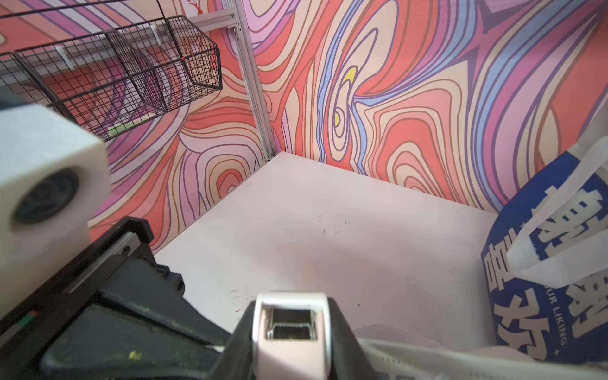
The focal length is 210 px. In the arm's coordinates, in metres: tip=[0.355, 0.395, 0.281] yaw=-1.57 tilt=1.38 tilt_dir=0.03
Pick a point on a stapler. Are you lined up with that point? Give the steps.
Stapler: at (291, 358)
Spot straight below the gripper: (295, 311)
Gap right in the picture ≈ -0.001 m
Gap up in the picture ≈ -0.019 m
Picture right, in the arm's axes = (cos(yaw), sin(yaw)) = (cos(-1.57), sin(-1.57)) = (0.001, -1.000)
Picture up, in the arm's axes = (-sin(yaw), cos(yaw)) = (1.000, 0.001)
Move = gap right * picture right + gap up * picture up = -0.001 * (0.001, -1.000) + (-0.019) * (1.000, 0.001) = (-0.019, 0.001) m
New position = tip + move = (0.355, 0.395) + (-0.019, 0.001) = (0.336, 0.396) m
Distance to move = sqrt((-0.019)^2 + 0.001^2) = 0.019 m
Lined up (within 0.02 m)? 0.019 < 0.02, so yes
